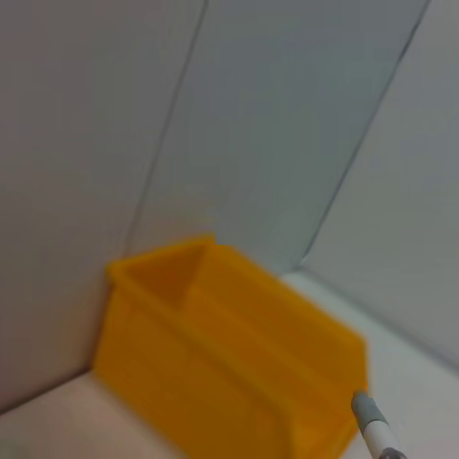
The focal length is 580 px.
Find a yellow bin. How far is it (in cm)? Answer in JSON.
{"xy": [230, 363], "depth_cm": 41.7}
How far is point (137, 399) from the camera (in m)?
0.486
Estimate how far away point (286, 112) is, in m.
0.565
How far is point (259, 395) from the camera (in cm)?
40.9
